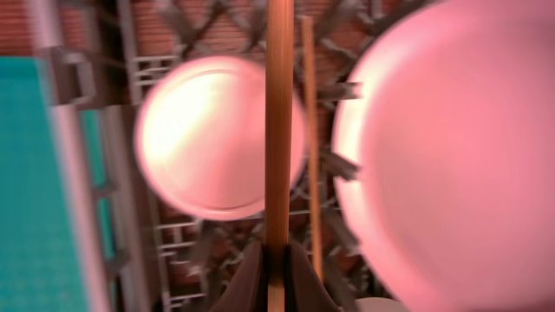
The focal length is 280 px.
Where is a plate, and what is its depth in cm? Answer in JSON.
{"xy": [199, 128], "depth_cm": 16.1}
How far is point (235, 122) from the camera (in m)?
0.16
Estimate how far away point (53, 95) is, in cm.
14.4
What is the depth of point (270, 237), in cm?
8.5
